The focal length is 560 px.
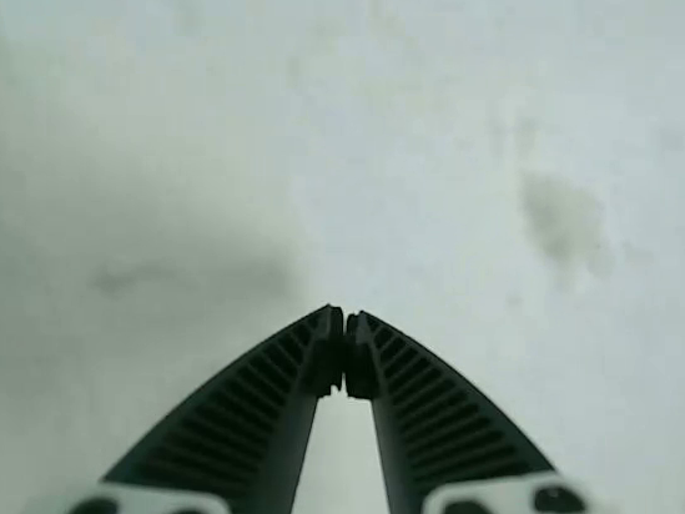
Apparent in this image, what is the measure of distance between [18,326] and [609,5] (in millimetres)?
166

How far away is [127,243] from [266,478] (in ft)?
0.24

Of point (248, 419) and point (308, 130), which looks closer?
point (248, 419)

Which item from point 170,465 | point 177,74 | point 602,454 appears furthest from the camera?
point 602,454

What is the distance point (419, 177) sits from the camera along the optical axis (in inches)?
5.69

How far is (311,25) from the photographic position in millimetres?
133

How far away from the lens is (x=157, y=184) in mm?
135

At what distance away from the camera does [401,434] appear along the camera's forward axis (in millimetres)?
94

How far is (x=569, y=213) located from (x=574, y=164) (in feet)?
0.04

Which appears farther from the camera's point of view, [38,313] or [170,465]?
[38,313]

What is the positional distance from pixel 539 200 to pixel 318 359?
0.08 meters

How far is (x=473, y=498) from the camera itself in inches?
3.09

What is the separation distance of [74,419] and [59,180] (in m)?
0.06

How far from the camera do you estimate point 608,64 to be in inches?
5.73

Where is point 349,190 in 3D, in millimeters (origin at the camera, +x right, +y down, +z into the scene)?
(2, -17, 143)

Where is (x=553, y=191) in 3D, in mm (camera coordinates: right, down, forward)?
(58, -18, 151)

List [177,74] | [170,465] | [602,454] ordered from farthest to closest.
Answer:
1. [602,454]
2. [177,74]
3. [170,465]

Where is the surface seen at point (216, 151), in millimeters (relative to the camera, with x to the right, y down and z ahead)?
(-30, -25, 136)

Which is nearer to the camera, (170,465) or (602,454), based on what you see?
(170,465)

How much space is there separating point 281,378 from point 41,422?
0.07m

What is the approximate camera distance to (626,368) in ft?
0.55

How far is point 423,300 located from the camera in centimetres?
15.2

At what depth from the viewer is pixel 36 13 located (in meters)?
0.12
